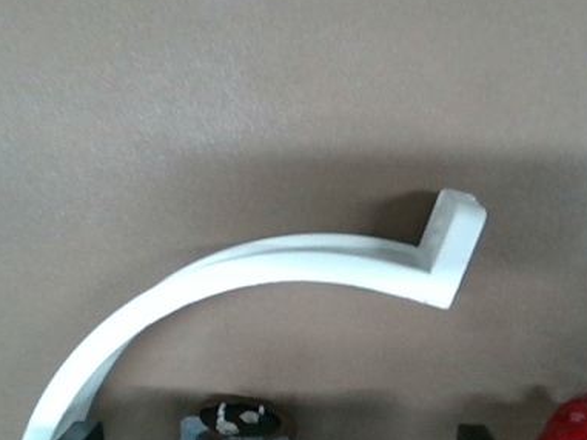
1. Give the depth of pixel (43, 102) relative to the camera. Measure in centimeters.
I'd estimate 16.9 cm.
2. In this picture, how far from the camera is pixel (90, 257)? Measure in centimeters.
Maybe 17.2 cm.
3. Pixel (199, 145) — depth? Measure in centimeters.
Somewhere near 16.7 cm.
